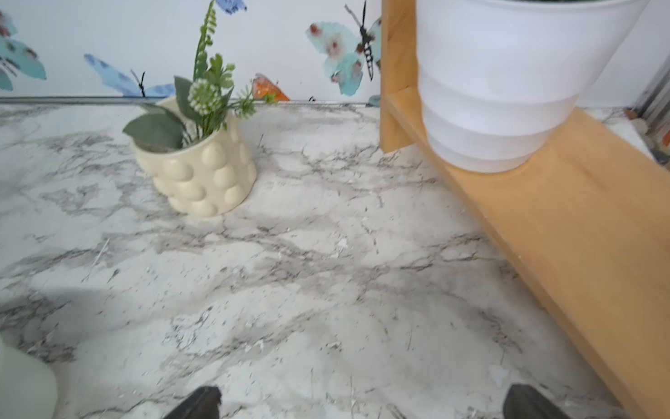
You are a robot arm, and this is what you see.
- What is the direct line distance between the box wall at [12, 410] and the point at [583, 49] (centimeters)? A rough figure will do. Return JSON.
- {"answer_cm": 38}
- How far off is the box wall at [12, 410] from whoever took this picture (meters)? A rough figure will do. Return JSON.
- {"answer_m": 0.19}
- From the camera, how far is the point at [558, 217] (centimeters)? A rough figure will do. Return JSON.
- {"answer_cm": 20}
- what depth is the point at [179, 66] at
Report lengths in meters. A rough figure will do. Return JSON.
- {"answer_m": 0.47}
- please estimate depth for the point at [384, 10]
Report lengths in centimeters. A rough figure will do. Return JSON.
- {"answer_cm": 26}
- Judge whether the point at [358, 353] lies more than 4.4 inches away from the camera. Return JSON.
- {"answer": true}
